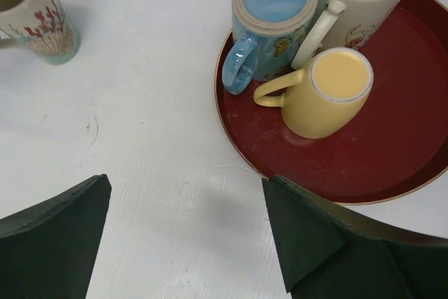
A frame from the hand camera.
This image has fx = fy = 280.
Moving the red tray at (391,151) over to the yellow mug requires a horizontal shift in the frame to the left.
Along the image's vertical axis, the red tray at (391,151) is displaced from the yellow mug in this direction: down.
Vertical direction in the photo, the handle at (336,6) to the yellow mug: down.
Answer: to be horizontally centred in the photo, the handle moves left.
